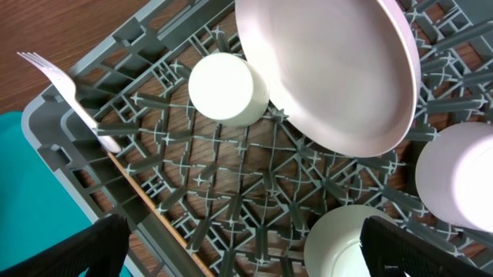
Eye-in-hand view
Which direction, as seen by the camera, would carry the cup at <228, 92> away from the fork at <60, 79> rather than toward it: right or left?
Right
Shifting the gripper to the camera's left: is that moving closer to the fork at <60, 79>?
Yes
